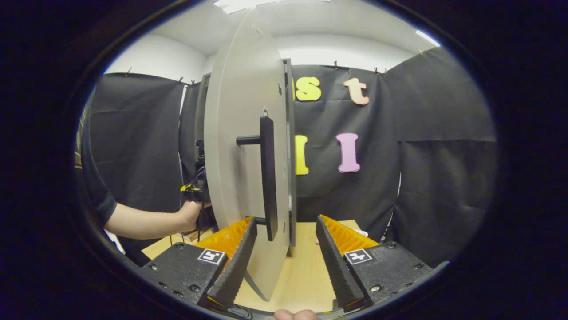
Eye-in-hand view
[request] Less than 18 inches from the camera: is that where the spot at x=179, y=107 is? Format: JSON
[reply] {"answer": false}
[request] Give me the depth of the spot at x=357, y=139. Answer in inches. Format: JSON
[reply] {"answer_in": 32.9}
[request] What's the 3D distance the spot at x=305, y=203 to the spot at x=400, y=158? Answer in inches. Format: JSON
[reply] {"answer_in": 30.6}
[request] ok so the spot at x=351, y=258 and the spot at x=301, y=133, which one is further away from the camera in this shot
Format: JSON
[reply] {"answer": "spot at x=301, y=133"}
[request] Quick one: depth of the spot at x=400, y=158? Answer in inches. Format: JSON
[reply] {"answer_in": 29.9}
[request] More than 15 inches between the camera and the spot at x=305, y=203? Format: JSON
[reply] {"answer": true}
